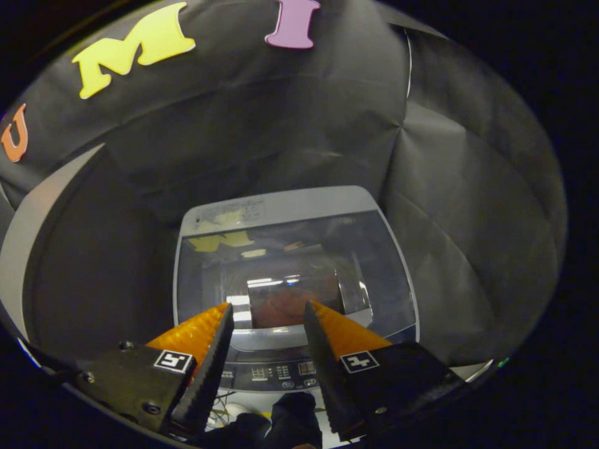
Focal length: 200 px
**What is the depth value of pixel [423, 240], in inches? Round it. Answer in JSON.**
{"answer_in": 22}

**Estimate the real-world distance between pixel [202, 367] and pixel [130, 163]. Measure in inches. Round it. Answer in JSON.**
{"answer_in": 29}

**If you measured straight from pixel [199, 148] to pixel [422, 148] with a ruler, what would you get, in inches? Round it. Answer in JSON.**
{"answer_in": 27}

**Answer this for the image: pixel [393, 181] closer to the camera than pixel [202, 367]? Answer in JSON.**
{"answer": false}

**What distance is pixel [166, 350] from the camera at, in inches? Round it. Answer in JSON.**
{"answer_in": 2}

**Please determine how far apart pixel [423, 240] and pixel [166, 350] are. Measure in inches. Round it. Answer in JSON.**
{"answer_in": 27}

